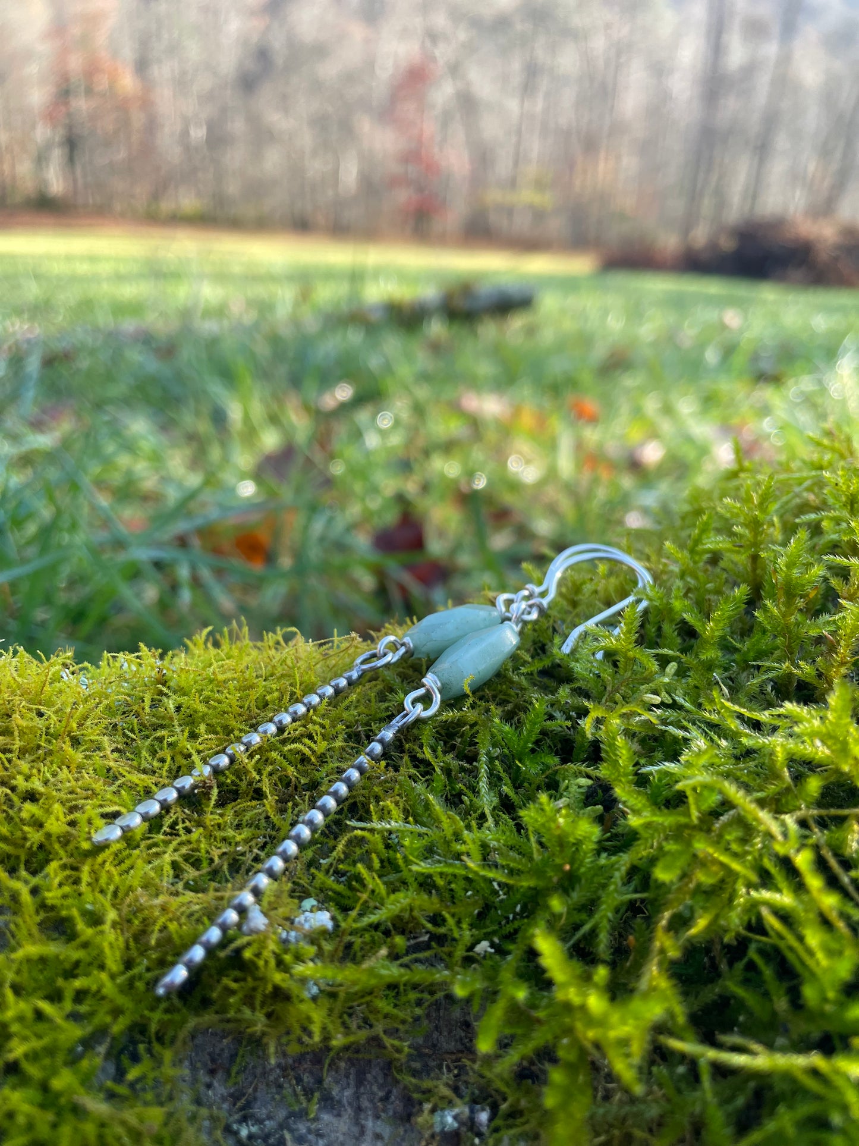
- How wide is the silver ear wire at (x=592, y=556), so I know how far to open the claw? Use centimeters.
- 0.8 cm
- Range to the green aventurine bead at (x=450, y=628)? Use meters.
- 0.098 m
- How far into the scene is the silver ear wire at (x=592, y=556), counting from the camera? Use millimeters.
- 110 mm
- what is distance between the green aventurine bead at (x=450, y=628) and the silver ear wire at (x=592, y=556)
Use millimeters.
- 21 mm
